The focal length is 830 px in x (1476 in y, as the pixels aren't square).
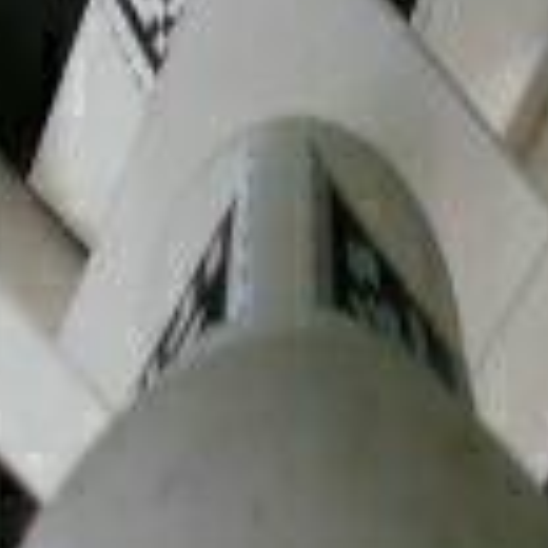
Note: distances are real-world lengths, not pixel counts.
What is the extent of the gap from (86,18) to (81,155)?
0.055 feet

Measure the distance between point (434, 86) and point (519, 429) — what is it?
0.211 ft

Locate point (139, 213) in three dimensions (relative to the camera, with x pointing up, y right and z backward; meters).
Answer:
(0.005, -0.021, -0.129)

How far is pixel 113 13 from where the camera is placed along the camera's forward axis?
0.17 meters

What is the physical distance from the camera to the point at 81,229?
0.605 feet

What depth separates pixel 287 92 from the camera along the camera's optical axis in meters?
0.12

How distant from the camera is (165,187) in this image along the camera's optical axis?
0.418ft

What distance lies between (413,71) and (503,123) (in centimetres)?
5.6

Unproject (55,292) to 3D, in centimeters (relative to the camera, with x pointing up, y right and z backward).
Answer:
(-0.2, -4.6, -17.2)

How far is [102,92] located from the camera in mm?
177

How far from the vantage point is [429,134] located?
0.410ft

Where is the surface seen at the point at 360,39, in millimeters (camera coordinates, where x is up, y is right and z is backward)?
(19, 13, -122)

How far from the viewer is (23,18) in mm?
186

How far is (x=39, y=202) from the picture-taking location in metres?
0.18

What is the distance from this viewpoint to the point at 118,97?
17.5cm

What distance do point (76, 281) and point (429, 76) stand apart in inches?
3.44

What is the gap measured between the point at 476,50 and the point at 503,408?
0.04 metres
